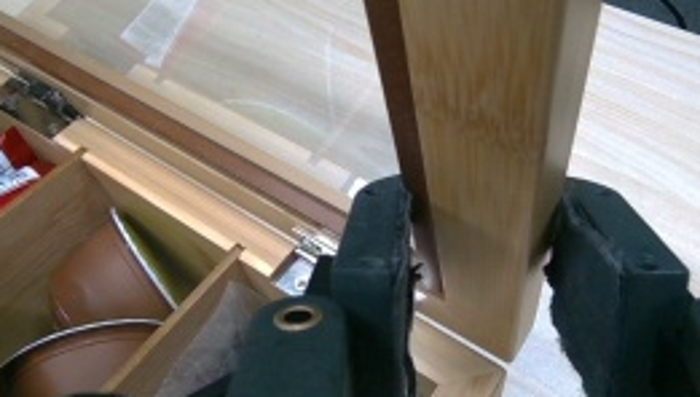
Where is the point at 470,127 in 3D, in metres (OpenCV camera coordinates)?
(0.016, -0.009, 0.076)

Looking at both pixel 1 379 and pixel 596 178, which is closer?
pixel 1 379

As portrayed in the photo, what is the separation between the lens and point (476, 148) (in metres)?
0.08

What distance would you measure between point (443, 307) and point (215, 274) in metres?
0.07

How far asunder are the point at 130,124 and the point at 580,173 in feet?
0.62

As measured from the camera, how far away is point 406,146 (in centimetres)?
8.8

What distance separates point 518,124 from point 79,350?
15.0 centimetres

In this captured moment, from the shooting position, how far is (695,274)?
0.731ft

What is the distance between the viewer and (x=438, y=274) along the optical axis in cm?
11.8

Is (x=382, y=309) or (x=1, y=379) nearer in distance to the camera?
(x=382, y=309)

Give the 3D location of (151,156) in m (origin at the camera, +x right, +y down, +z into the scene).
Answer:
(-0.062, -0.013, 0.195)

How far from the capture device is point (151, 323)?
0.18 m

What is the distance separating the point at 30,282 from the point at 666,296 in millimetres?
197

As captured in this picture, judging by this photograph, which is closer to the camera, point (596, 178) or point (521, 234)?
point (521, 234)

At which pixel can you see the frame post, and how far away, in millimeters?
(481, 65), 67 millimeters

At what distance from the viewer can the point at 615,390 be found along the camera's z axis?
0.07m

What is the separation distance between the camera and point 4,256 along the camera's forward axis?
7.65 inches

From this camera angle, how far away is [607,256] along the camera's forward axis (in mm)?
74
